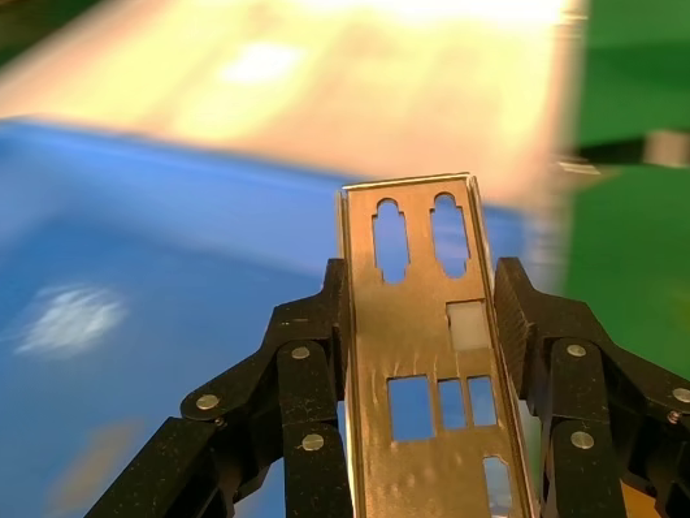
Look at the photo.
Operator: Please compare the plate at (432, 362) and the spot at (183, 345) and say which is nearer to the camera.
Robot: the plate at (432, 362)
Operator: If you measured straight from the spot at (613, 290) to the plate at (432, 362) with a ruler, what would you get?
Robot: approximately 22 in
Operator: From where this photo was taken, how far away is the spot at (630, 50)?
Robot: approximately 44 in
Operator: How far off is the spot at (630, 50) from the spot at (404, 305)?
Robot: approximately 47 in
